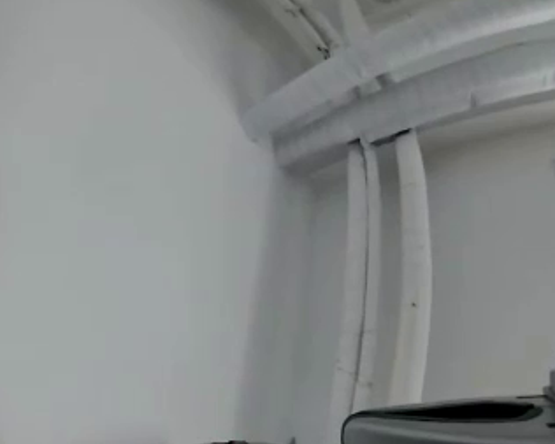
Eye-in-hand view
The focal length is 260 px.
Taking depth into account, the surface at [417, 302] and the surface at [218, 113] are 37 inches apart.
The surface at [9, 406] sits 11 inches from the camera.
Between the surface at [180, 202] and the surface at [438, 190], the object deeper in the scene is the surface at [438, 190].
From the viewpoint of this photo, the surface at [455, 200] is 39 inches away.
